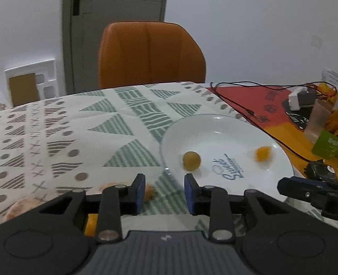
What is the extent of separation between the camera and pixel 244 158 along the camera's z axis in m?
0.31

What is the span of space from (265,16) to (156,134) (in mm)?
861

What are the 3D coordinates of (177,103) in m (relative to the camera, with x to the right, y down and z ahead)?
(0.019, -0.076, 0.436)

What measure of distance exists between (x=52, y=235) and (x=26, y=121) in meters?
0.37

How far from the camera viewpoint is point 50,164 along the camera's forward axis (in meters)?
0.24

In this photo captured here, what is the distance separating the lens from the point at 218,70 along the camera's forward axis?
1.14 m

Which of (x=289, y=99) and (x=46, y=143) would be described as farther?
(x=289, y=99)

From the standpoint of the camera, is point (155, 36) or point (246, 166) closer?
point (246, 166)

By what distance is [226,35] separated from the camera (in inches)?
39.27

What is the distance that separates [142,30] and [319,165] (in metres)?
0.74

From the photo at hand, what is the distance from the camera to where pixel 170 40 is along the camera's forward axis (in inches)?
29.35

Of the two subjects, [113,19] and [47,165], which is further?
[113,19]

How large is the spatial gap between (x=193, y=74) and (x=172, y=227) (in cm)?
71.3

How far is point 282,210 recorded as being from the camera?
0.07m

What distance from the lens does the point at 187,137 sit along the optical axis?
0.31m

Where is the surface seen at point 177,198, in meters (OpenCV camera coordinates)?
(0.011, 0.076, 0.237)

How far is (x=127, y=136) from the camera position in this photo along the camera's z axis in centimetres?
32.1
